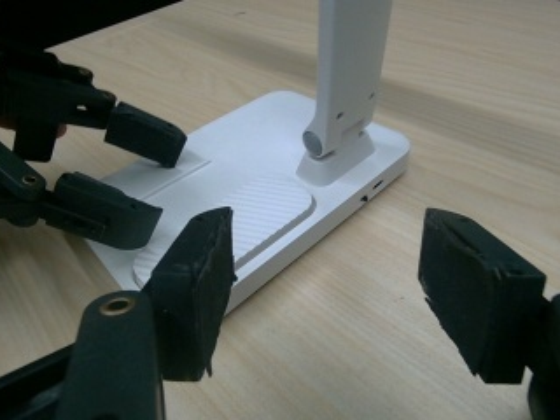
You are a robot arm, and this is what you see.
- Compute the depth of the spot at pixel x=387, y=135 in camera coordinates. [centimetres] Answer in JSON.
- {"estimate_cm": 22.3}
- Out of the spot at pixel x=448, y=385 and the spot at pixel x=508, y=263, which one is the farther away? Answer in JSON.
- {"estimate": "spot at pixel x=448, y=385"}
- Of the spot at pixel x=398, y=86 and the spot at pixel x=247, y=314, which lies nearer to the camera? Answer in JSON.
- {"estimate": "spot at pixel x=247, y=314"}
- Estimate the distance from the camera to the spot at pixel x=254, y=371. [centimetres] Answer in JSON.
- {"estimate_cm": 14.9}
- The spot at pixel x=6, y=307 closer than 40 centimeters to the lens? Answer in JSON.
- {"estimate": true}
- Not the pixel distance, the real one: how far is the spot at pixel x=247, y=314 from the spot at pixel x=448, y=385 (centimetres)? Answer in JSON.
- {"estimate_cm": 8.5}
